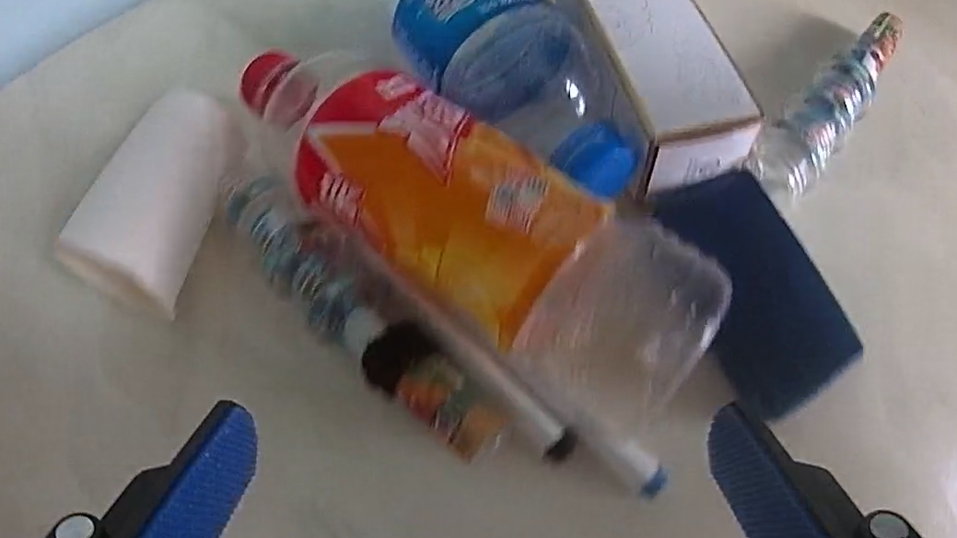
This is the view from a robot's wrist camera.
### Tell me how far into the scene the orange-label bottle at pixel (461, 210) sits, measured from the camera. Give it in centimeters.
about 16.6 centimeters

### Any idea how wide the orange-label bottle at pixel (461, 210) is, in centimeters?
about 5.4 centimeters

